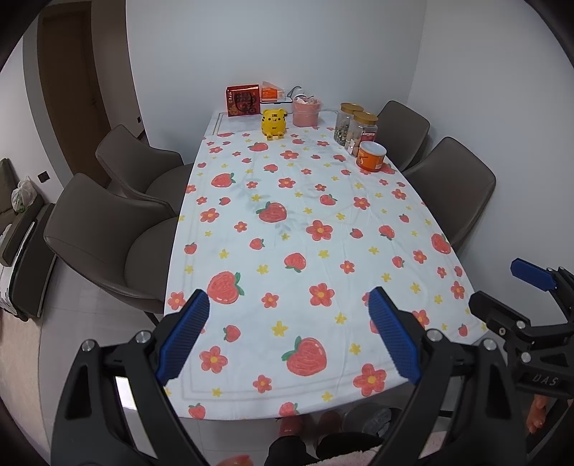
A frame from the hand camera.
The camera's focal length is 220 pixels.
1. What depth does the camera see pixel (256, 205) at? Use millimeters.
612 millimeters
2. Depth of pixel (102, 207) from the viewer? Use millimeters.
654 millimeters
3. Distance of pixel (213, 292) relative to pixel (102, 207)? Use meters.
0.678 meters
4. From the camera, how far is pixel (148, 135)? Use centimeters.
109.9 centimeters
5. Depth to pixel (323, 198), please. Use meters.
0.643 meters
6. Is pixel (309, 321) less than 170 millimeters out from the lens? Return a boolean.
false
